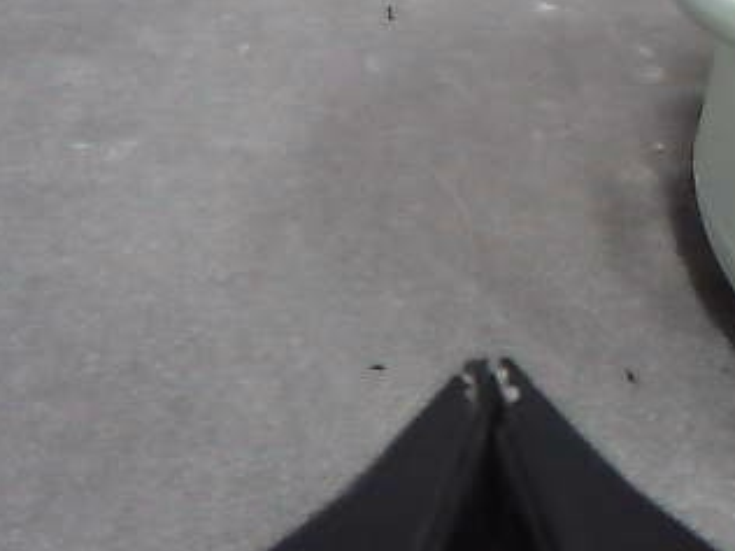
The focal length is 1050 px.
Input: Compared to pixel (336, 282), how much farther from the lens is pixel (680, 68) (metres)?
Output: 0.114 metres
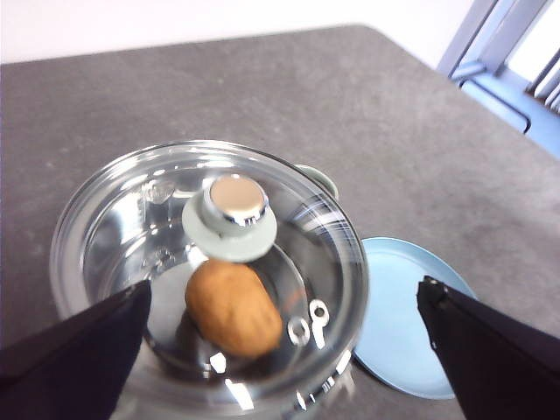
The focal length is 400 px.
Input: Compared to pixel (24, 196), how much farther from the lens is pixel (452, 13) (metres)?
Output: 0.908 metres
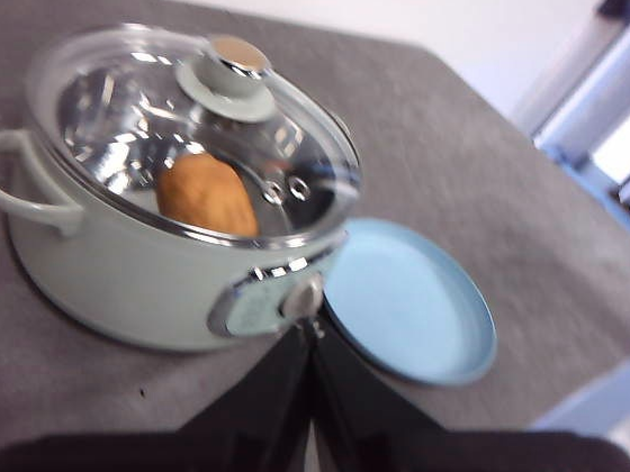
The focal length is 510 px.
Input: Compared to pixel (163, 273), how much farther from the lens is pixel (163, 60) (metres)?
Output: 0.118 metres
